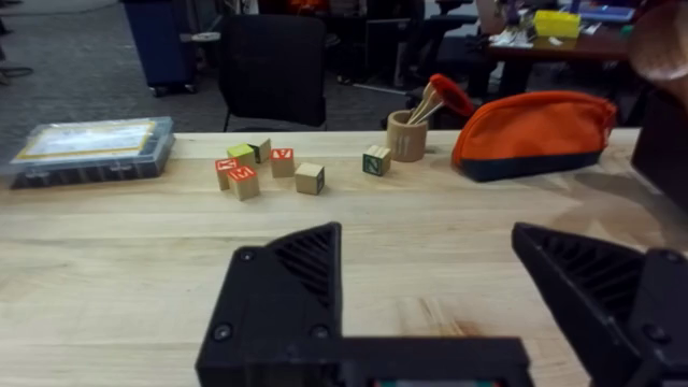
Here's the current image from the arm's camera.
Q: How far does the camera sit from the orange pouch? Answer in cm. Answer in JSON.
A: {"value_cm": 53.4}
Q: Set the gripper width for the orange pouch: how wide is it? Answer in cm. Answer in JSON.
A: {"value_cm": 11.3}
Q: Could you estimate how far the small wooden cup is from the camera? Answer in cm. Answer in JSON.
A: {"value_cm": 55.9}
